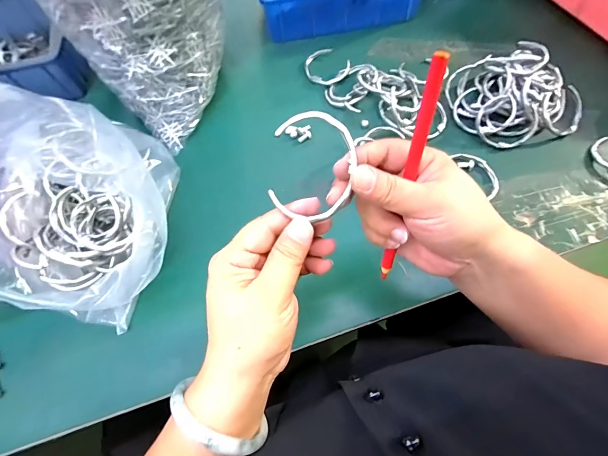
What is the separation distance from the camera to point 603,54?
43.7 cm

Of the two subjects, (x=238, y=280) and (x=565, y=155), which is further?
(x=565, y=155)

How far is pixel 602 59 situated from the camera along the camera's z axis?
0.434 meters

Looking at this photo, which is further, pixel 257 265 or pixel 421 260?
pixel 421 260

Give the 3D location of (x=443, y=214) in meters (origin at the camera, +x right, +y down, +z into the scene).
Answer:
(0.085, -0.008, 0.201)

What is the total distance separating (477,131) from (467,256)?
252mm

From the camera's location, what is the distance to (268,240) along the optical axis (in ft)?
0.696

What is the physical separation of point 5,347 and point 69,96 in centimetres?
33.4

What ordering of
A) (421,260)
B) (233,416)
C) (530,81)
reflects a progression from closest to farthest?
(233,416), (421,260), (530,81)

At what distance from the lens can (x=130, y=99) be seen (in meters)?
0.403

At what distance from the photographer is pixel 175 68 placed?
38.8cm

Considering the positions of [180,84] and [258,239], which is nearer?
[258,239]

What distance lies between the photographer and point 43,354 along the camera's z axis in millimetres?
349

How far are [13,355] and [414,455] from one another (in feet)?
1.320

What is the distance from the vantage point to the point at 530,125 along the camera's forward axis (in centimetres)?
39.4

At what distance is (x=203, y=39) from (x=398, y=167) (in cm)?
30.1

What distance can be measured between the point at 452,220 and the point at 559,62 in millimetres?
402

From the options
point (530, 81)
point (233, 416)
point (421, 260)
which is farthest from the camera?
point (530, 81)

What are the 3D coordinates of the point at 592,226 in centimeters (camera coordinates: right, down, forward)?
(31.4, -0.1, 35.8)

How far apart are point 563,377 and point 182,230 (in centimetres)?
38.2

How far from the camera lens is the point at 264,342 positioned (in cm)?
18.9

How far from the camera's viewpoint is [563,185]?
1.247 ft

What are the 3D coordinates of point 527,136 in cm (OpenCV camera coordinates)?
(26.8, -10.9, 39.2)
